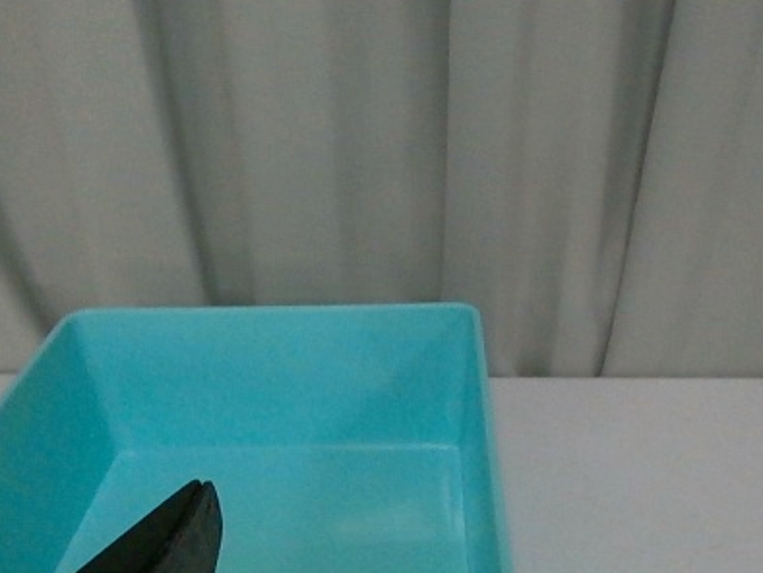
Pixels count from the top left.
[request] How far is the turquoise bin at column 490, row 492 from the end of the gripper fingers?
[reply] about 224 mm
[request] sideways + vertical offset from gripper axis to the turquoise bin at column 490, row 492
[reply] 9 mm to the right, 151 mm down
